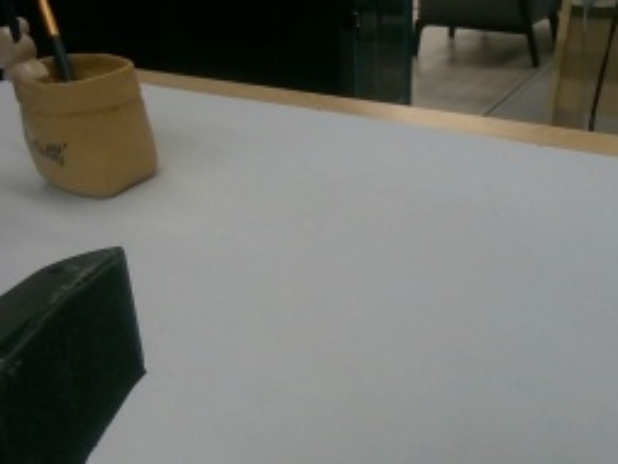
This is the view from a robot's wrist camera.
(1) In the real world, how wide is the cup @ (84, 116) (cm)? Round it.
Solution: 8cm
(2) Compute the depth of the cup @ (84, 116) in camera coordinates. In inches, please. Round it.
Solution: 13in
